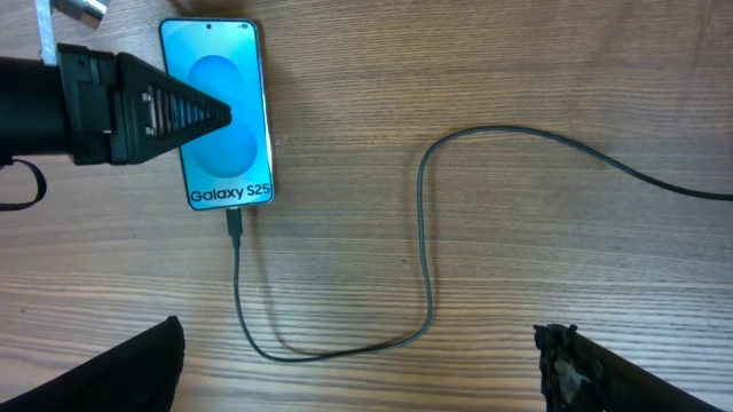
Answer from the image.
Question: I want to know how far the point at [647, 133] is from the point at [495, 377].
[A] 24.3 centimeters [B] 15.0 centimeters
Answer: [A] 24.3 centimeters

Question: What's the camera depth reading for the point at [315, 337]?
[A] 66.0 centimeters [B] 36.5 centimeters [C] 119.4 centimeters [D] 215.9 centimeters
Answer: [B] 36.5 centimeters

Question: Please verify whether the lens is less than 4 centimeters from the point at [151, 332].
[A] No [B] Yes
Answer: [A] No

